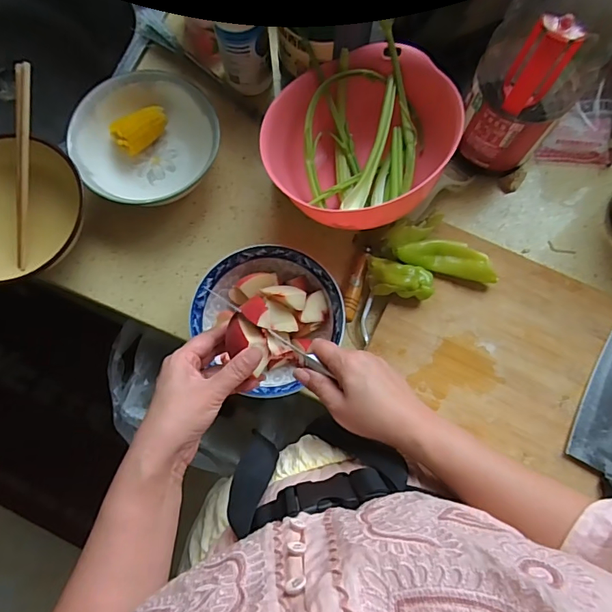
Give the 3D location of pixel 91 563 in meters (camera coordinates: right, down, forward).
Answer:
(-0.150, 0.179, 0.313)

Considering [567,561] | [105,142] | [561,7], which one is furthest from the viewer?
[105,142]

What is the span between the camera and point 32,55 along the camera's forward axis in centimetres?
83.0

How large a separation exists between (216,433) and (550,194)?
615 mm

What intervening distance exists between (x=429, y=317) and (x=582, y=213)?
0.245 meters

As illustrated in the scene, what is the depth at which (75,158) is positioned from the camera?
541 mm

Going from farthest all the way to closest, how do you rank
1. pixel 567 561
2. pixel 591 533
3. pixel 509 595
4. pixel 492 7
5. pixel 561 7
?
pixel 492 7 → pixel 561 7 → pixel 591 533 → pixel 567 561 → pixel 509 595

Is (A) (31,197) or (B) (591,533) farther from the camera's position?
(A) (31,197)

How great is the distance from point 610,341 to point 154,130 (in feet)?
2.012

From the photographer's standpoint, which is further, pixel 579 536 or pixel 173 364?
pixel 173 364

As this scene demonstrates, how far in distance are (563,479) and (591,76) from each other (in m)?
0.419

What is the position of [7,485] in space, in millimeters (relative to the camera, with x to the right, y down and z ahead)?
(-832, 501, 1250)

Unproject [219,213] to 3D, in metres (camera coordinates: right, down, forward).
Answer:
(-0.114, -0.122, 0.592)

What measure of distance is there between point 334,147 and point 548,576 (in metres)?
0.497

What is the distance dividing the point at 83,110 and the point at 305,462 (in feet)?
1.594

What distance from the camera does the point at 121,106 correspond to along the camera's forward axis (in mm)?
568

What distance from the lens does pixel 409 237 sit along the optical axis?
21.33 inches

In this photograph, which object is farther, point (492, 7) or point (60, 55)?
point (60, 55)

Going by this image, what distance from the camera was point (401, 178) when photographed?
504 millimetres

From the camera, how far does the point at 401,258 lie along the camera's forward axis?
0.527 m

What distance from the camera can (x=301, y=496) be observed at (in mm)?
336

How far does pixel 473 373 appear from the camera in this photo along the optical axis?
533 millimetres

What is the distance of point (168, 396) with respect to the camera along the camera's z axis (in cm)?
36.9
